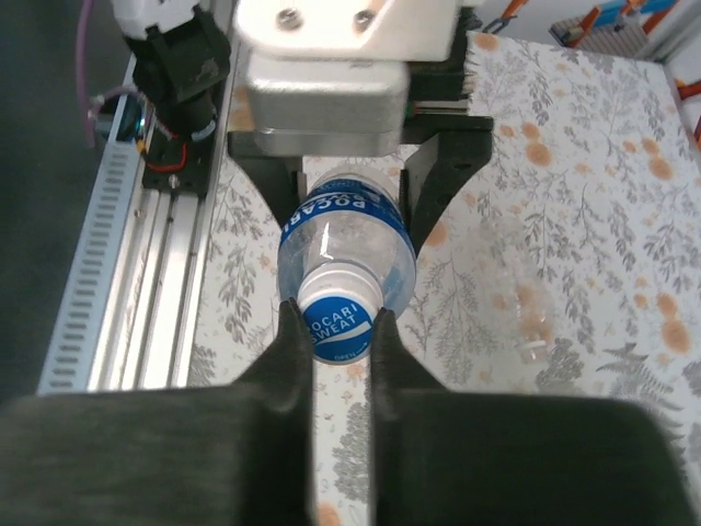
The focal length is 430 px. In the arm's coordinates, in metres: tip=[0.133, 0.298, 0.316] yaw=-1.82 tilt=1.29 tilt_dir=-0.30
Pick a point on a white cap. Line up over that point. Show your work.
White cap: at (337, 312)
Going straight down, the gripper lands at: (347, 316)
Error right in the image ≈ -0.005 m
Error up in the image ≈ -0.001 m
Image right, in the arm's axes = (cos(yaw), sin(yaw)) = (cos(-1.82), sin(-1.82)) = (-0.247, -0.969)
Image up, in the arm's axes = (-sin(yaw), cos(yaw)) = (0.969, -0.247)
Move = error right × image right + error up × image up = -0.005 × (-0.247, -0.969) + (-0.001) × (0.969, -0.247) = (0.000, 0.005) m
New position = tip + move = (0.133, 0.298) + (0.000, 0.005) = (0.133, 0.303) m
Distance to move = √(0.000² + 0.005²) = 0.005 m
Lined up before the move (within 0.02 m)? 0.005 < 0.02, so yes
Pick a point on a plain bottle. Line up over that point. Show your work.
Plain bottle: at (528, 318)
Going straight down, the gripper lands at: (347, 316)
Error right in the image ≈ 0.274 m
Error up in the image ≈ 0.104 m
Image right, in the arm's axes = (cos(yaw), sin(yaw)) = (cos(-1.82), sin(-1.82)) = (-0.247, -0.969)
Image up, in the arm's axes = (-sin(yaw), cos(yaw)) = (0.969, -0.247)
Move = error right × image right + error up × image up = 0.274 × (-0.247, -0.969) + 0.104 × (0.969, -0.247) = (0.033, -0.291) m
New position = tip + move = (0.133, 0.298) + (0.033, -0.291) = (0.166, 0.007) m
Distance to move = √(0.033² + (-0.291)²) = 0.293 m
Lined up before the move (within 0.02 m)? 0.293 ≥ 0.02, so no
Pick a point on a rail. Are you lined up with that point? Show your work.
Rail: at (131, 285)
Going straight down, the gripper lands at: (347, 316)
Error right in the image ≈ -0.169 m
Error up in the image ≈ 0.111 m
Image right, in the arm's axes = (cos(yaw), sin(yaw)) = (cos(-1.82), sin(-1.82)) = (-0.247, -0.969)
Image up, in the arm's axes = (-sin(yaw), cos(yaw)) = (0.969, -0.247)
Move = error right × image right + error up × image up = -0.169 × (-0.247, -0.969) + 0.111 × (0.969, -0.247) = (0.149, 0.136) m
New position = tip + move = (0.133, 0.298) + (0.149, 0.136) = (0.282, 0.434) m
Distance to move = √(0.149² + 0.136²) = 0.202 m
Lined up (within 0.02 m)? 0.202 ≥ 0.02, so no
